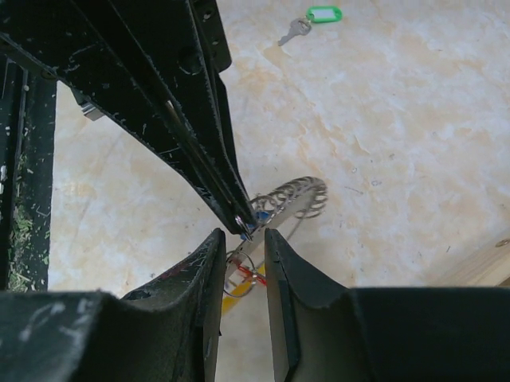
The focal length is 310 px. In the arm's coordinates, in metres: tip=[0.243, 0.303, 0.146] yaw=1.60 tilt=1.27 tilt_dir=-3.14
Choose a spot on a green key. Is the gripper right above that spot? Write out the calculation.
Green key: at (330, 13)
Where the gripper would land: (247, 235)
Gap right in the image: about 0.110 m
Gap up in the image: about 0.323 m
Image right, in the arm's axes = (cos(yaw), sin(yaw)) = (cos(1.60), sin(1.60)) = (-0.029, 1.000)
Image up, in the arm's axes = (-sin(yaw), cos(yaw)) = (-1.000, -0.029)
Move = gap right * image right + gap up * image up = 0.110 * (-0.029, 1.000) + 0.323 * (-1.000, -0.029) = (-0.326, 0.101) m
New position = tip + move = (0.243, 0.303) + (-0.326, 0.101) = (-0.083, 0.404) m
Distance to move = sqrt((-0.326)^2 + 0.101^2) = 0.341 m
Lined up (within 0.02 m)? 0.341 >= 0.02, so no
